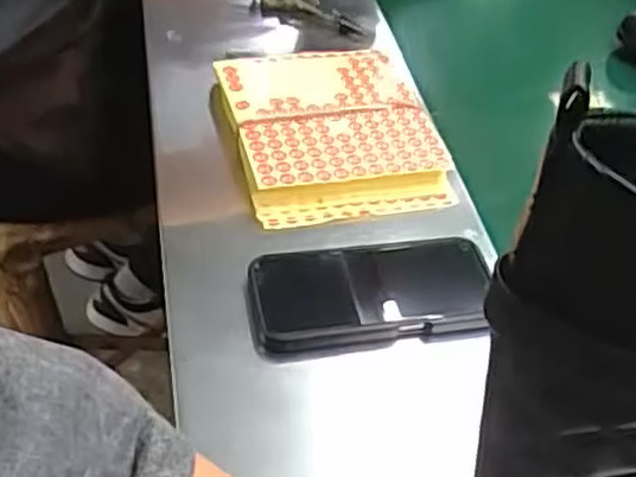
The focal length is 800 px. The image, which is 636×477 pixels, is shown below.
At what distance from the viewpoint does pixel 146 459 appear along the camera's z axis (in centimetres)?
31.0

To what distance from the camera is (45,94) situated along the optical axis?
2.870 feet

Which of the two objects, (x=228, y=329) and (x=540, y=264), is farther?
(x=228, y=329)

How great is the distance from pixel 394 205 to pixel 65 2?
387mm

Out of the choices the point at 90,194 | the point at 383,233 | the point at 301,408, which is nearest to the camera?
the point at 301,408

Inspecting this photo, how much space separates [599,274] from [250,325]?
1.156ft

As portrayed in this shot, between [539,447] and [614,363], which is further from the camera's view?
[539,447]

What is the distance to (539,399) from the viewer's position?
236mm

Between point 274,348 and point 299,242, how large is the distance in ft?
0.328

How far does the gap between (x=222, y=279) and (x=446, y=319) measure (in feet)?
0.519

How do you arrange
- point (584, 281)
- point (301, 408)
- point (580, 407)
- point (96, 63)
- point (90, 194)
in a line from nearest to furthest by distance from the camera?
1. point (584, 281)
2. point (580, 407)
3. point (301, 408)
4. point (96, 63)
5. point (90, 194)

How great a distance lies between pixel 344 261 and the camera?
0.565m

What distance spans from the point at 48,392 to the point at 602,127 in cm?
19.6

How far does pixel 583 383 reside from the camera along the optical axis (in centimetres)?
22.0

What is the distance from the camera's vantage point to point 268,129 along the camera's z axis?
65.0 cm

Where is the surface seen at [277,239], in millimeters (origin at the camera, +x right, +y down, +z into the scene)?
(-29, 1, 585)

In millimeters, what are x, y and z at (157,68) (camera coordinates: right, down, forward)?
(-213, -225, 1104)

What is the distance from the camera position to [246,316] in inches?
20.95

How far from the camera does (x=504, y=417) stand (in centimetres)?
25.1

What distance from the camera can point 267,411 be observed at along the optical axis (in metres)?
0.472

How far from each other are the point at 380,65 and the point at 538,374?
54.6cm

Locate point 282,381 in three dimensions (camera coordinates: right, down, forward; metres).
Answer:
(-0.021, 0.089, 0.491)

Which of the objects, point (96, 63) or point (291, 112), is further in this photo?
point (96, 63)
